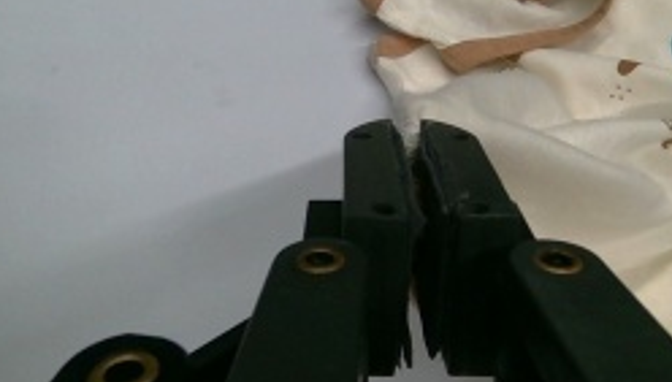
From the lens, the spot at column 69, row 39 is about 231 mm away.
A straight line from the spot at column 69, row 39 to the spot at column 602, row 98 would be 212 mm long.
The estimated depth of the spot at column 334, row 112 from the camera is 235 mm.
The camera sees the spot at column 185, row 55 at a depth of 237 mm.
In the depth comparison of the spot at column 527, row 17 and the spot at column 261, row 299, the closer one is the spot at column 261, row 299.
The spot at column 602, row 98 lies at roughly 227 mm from the camera.
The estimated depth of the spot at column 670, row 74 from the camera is 224 mm.
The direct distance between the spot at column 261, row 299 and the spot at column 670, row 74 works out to 219 mm.
